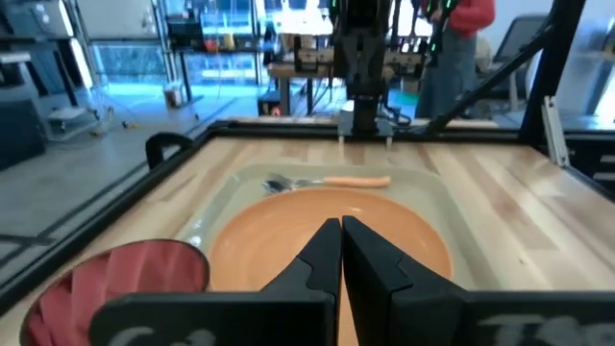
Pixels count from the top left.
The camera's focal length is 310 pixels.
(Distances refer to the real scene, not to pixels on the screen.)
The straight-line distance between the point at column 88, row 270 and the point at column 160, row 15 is 506.1 cm.
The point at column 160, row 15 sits 427.4 cm from the camera.
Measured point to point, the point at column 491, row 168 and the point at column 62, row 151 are 390.0 cm apart.
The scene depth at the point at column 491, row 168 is 59.3 cm.
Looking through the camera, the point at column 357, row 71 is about 41.1 cm away.
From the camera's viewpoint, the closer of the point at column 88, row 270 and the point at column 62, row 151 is the point at column 88, row 270.
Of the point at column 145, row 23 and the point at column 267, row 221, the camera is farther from the point at column 145, row 23.
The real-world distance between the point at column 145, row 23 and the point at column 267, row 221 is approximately 517.9 cm.
